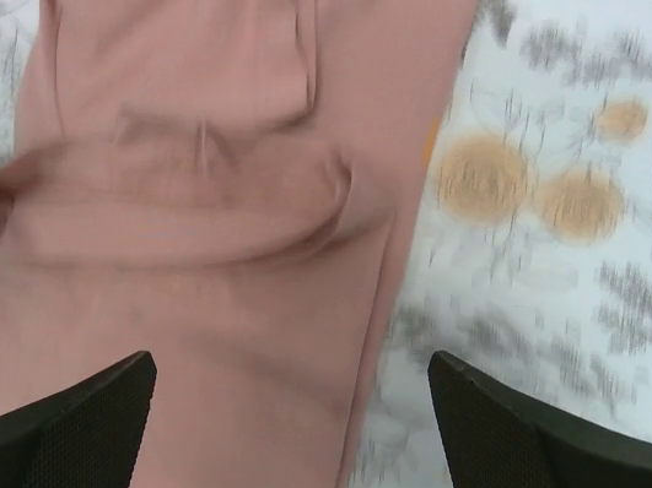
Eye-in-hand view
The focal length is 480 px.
The lateral move that lines the hand up with the pink cloth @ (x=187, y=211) is 56 millimetres to the left.
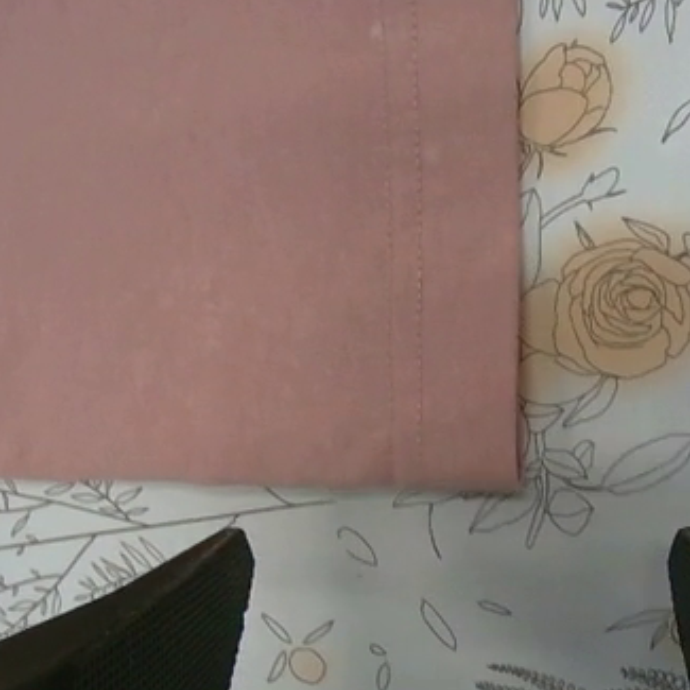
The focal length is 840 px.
The lateral move that lines the hand up with the pink cloth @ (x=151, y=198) is 66 millimetres to the left.
